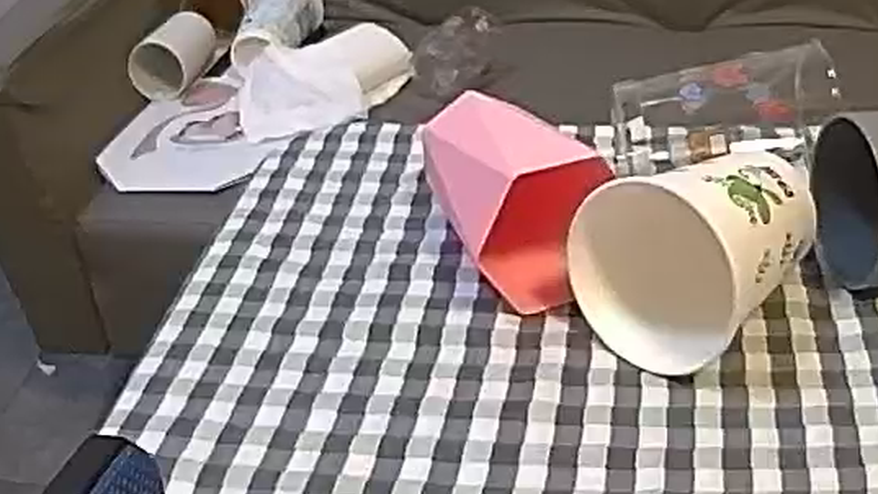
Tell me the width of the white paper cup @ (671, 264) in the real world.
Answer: ~9.1 centimetres.
